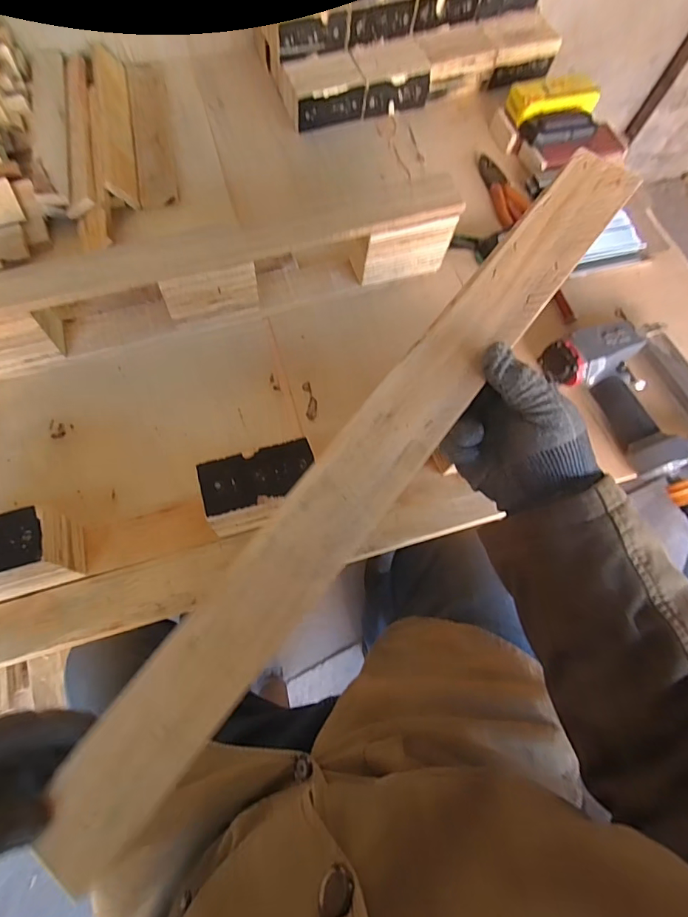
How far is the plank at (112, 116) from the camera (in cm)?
73.6
